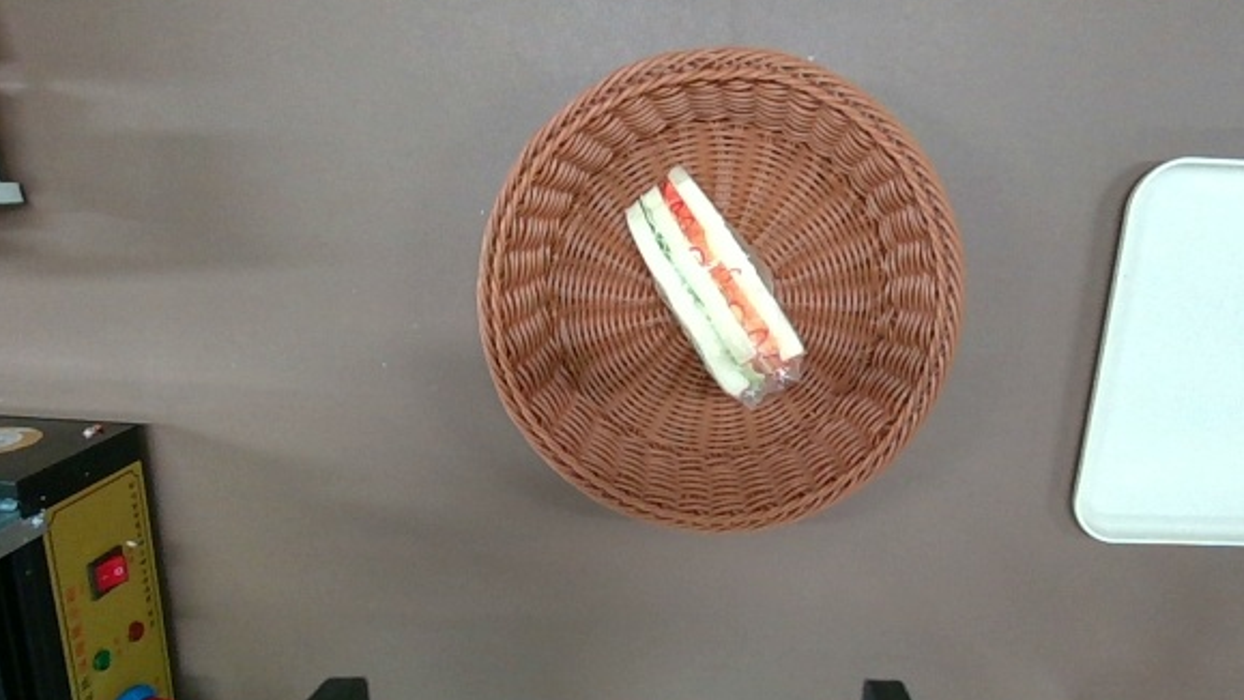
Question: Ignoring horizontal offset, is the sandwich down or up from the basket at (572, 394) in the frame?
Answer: up

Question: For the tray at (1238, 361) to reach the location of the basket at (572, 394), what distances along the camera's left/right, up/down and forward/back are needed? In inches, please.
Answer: 17.9 left; 0.9 down; 0.4 back

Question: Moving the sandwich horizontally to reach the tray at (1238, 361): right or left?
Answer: right

